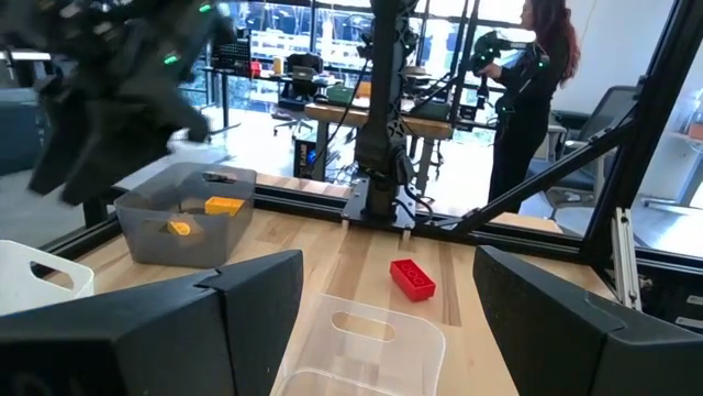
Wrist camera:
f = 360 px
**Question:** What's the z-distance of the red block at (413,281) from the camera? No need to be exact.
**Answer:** ~19 in

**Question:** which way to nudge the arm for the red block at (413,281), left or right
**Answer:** Right

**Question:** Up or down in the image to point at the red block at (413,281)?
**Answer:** Down

